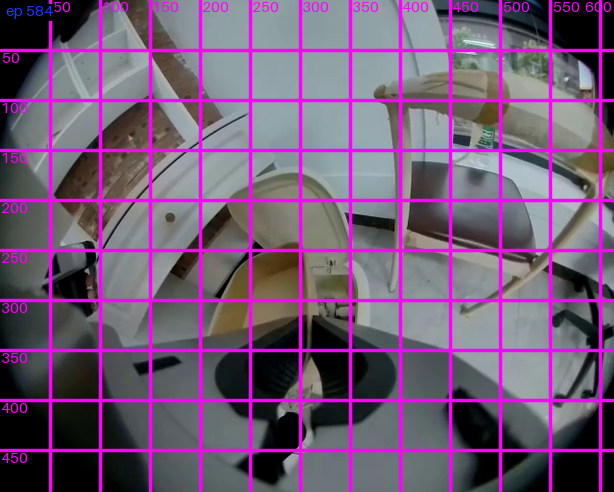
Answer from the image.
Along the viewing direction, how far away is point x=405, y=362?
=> around 4cm
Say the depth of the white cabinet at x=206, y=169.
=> around 26cm
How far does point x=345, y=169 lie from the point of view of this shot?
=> around 63cm
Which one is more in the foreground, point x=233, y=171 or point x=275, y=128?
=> point x=233, y=171
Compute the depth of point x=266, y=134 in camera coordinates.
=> around 70cm
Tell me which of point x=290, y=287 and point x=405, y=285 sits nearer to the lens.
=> point x=290, y=287
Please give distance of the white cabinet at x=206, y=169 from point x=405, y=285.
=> around 77cm
